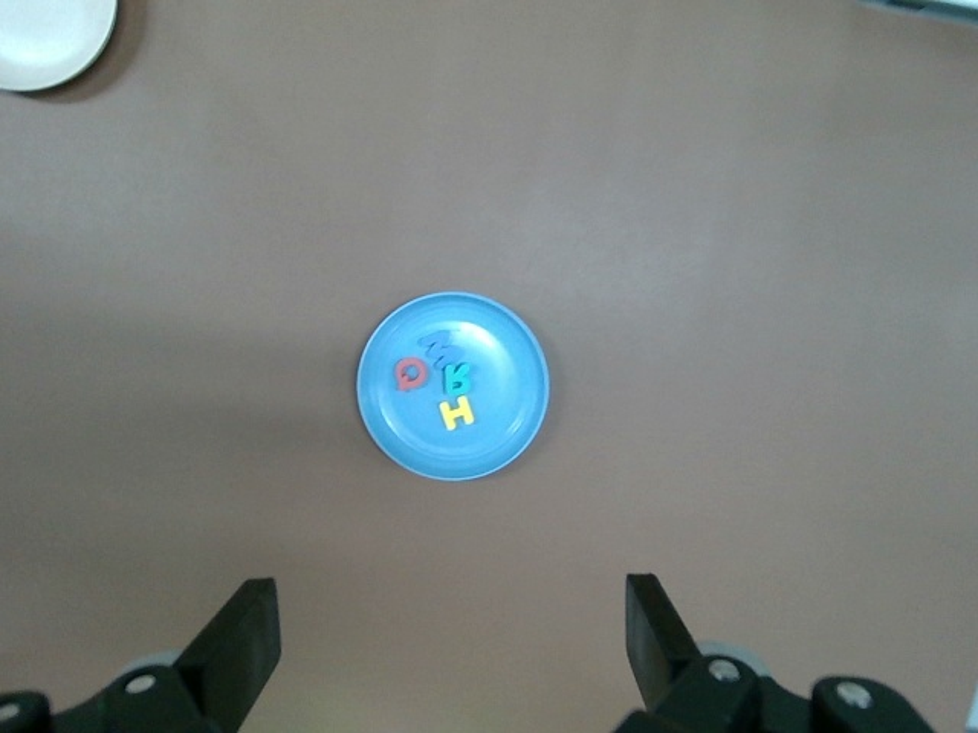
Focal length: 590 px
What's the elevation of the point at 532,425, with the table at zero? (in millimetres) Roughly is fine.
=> ~19 mm
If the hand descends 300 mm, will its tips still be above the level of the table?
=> Yes
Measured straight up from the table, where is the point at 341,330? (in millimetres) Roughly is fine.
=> ~0 mm
